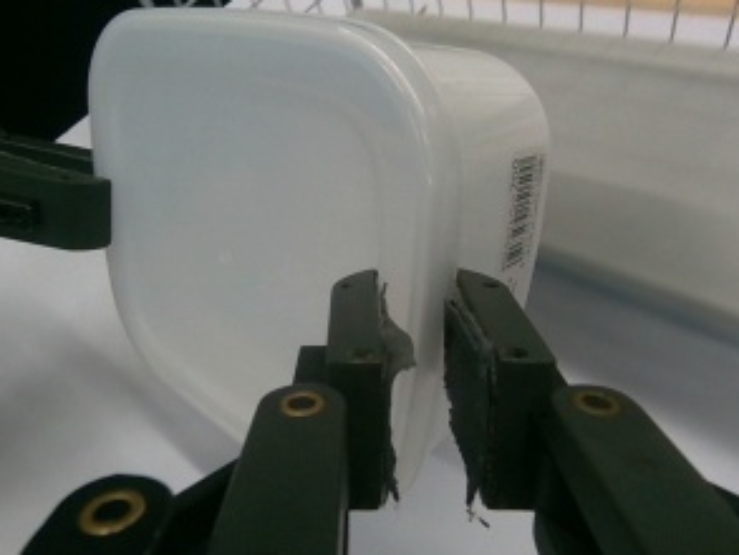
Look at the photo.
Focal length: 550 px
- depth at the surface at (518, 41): 13.3 inches
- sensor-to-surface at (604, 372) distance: 8.4 inches
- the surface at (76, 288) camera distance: 13.0 inches
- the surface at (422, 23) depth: 15.1 inches
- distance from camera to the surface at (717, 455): 7.3 inches
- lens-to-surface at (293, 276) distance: 5.7 inches
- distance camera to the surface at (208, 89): 5.5 inches
